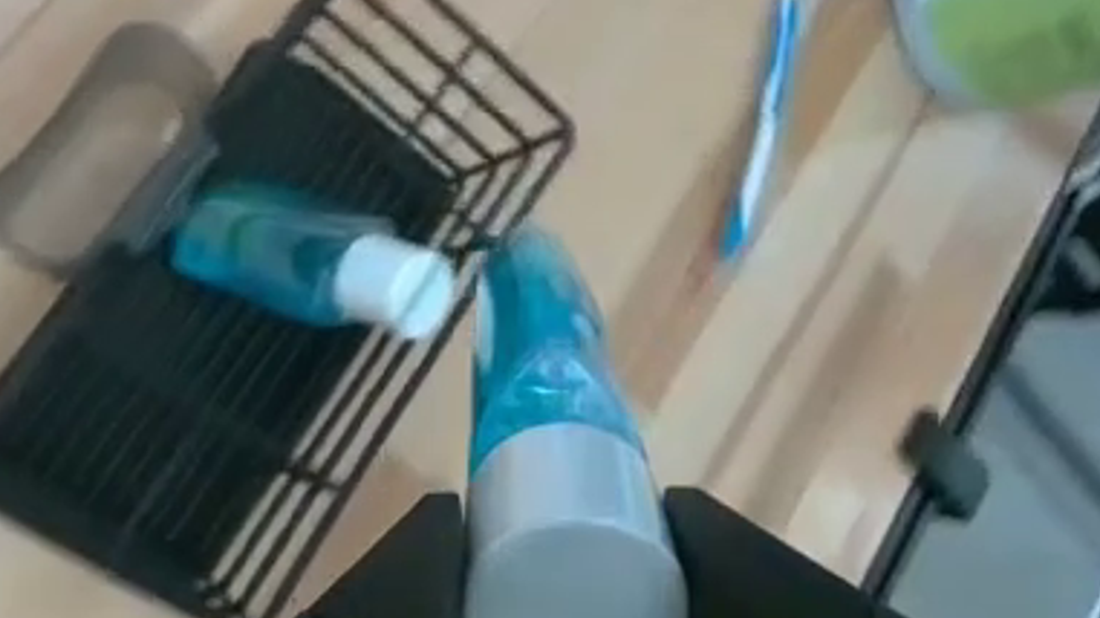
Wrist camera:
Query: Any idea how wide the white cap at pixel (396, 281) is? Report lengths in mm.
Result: The white cap at pixel (396, 281) has a width of 21 mm.
